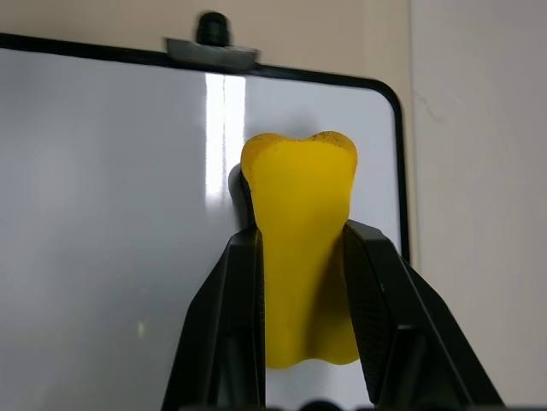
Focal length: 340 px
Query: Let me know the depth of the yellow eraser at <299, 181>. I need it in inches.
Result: 3.7 inches.
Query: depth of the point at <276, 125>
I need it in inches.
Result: 4.6 inches.
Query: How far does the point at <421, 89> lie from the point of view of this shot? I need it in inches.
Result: 5.6 inches.
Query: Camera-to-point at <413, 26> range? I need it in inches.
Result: 5.7 inches.
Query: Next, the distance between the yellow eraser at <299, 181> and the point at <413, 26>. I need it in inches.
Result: 4.0 inches.
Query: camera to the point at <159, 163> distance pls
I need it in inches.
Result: 4.2 inches.
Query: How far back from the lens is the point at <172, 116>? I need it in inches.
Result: 4.2 inches.
